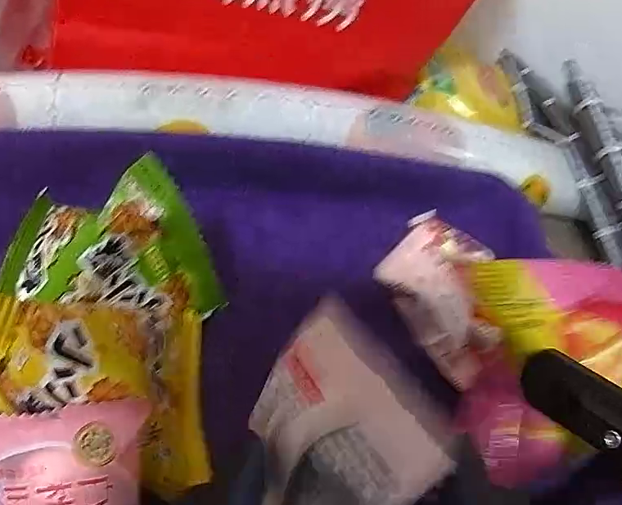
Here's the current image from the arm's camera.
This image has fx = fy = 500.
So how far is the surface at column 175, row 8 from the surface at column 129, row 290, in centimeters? Approx. 15.9 cm.
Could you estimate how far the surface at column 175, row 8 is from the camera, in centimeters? Approx. 23.5 cm.
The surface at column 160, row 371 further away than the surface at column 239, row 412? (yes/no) No.
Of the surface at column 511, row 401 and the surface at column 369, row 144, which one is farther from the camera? The surface at column 369, row 144.
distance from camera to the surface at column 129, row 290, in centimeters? Approx. 16.0 cm.
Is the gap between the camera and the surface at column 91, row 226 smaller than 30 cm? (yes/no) Yes.
